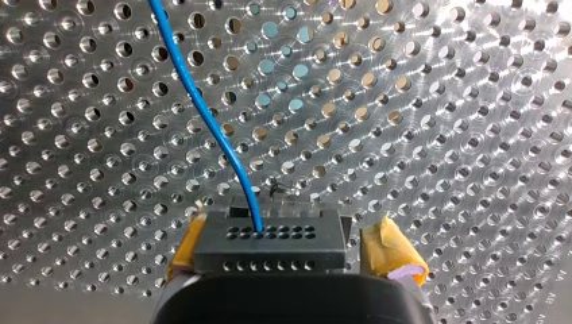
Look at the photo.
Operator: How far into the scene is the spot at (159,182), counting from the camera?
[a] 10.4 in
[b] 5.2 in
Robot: [a]
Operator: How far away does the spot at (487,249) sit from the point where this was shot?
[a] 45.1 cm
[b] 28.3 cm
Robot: [b]
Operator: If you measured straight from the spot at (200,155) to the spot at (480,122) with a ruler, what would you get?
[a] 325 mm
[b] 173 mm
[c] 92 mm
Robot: [b]
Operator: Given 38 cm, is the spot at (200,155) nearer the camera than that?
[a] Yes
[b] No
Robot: [a]
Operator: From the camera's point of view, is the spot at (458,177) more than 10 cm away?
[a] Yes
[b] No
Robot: [a]
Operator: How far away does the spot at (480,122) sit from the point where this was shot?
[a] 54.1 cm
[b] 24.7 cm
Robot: [b]
